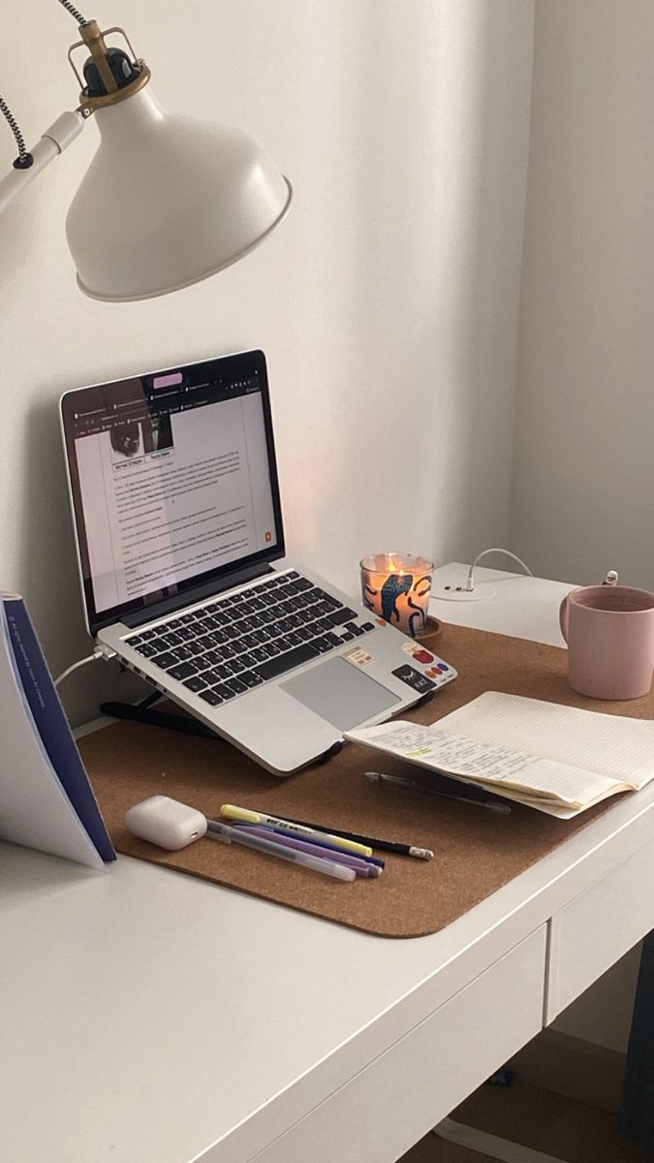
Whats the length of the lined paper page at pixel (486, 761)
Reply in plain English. I'd say 0.22m.
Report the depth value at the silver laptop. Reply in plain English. Its depth is about 1.89m.
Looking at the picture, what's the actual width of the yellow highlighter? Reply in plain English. It measures about 0.01m.
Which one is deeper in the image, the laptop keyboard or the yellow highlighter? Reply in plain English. That's the laptop keyboard.
